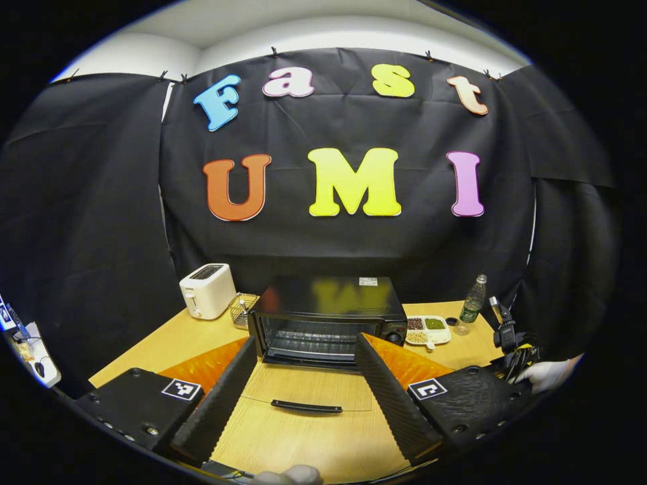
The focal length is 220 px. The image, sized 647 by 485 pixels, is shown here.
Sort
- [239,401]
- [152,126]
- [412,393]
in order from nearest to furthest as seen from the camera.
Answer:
[412,393] → [239,401] → [152,126]

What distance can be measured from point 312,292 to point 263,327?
0.140 meters

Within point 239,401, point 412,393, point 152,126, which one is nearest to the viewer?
point 412,393

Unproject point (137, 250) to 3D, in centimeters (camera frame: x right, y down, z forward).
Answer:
(-75.7, 2.9, 63.8)

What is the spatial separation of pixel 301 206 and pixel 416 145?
0.515 meters

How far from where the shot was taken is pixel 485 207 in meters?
0.645

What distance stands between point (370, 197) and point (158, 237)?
0.888 m

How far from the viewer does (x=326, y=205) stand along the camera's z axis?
742 mm

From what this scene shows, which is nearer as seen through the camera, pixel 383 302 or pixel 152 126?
pixel 383 302

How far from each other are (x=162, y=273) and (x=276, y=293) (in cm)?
67.3

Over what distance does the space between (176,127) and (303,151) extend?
64.2 centimetres

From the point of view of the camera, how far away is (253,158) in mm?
733

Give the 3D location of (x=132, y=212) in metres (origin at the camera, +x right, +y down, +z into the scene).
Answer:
(-0.764, -0.147, 0.603)

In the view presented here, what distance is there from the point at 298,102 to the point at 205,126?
41.7 cm

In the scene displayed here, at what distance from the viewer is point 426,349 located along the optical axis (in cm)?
45.4

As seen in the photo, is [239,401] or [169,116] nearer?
[239,401]

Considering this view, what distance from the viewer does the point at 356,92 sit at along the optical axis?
0.644 metres

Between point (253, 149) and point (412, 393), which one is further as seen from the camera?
point (253, 149)

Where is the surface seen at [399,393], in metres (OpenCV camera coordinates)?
(0.035, 0.073, 0.066)

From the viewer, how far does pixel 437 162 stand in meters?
0.674

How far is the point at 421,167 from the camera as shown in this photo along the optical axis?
69.4 cm

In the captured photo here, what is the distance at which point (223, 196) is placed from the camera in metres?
0.759

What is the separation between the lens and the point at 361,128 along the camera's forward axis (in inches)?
26.98
